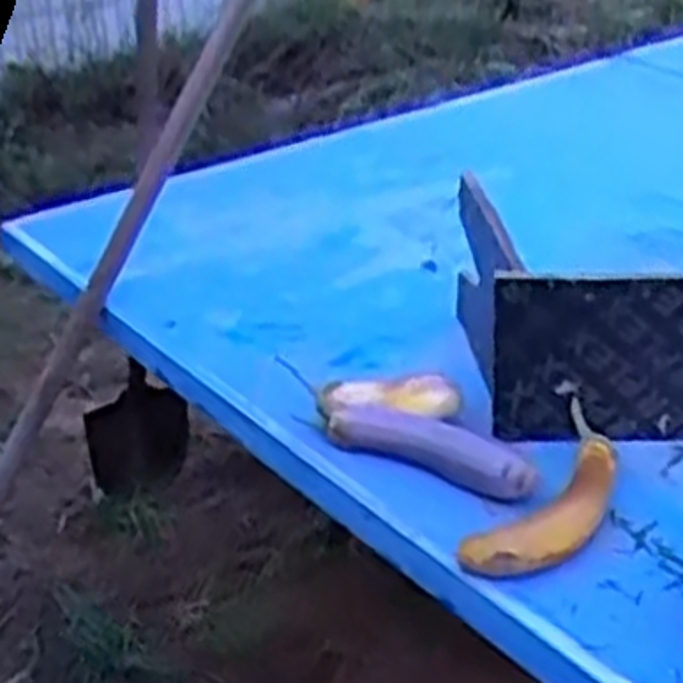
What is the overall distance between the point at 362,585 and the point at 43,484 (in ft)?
2.135

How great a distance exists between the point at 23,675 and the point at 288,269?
0.691 metres

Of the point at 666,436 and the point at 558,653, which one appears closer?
the point at 558,653

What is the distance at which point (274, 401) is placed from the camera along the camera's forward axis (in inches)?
54.21

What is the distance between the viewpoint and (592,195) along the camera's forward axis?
173.7cm

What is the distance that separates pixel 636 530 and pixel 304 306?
0.567 m

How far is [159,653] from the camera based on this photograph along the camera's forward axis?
5.609 feet

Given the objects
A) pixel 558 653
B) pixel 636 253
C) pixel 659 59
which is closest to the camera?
pixel 558 653

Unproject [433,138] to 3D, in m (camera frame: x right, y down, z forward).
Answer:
(0.133, -0.293, 1.824)

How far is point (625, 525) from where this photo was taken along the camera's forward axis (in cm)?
116.0

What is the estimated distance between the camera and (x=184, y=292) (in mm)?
1582

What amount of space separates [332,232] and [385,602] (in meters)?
0.629

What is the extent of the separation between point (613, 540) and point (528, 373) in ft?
0.668

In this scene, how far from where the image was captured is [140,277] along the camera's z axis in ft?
5.354

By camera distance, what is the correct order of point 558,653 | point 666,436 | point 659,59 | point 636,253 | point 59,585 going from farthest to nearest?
1. point 659,59
2. point 59,585
3. point 636,253
4. point 666,436
5. point 558,653

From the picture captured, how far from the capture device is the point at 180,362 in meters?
1.455

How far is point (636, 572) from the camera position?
3.612ft

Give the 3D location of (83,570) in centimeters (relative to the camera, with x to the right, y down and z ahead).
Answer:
(-39.8, 35.5, 191.1)

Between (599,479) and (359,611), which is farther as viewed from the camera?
(359,611)

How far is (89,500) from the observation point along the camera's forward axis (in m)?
2.131

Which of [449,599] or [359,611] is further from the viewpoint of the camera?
[359,611]

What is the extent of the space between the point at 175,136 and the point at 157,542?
2.474 feet

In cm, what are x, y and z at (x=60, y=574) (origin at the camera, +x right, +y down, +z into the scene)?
(-43.3, 35.9, 190.6)
